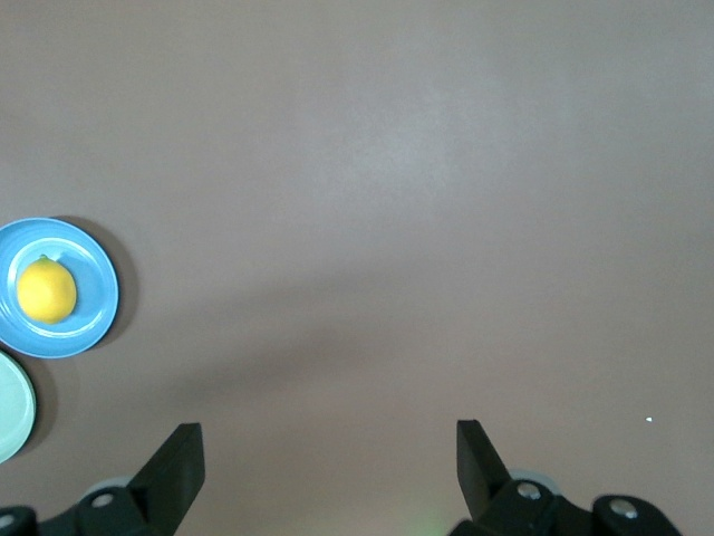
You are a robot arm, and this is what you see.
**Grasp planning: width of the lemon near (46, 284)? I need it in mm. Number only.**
77

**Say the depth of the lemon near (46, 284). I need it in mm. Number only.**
559

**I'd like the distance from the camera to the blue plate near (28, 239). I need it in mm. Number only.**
595

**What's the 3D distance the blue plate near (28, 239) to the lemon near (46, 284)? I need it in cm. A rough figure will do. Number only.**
9

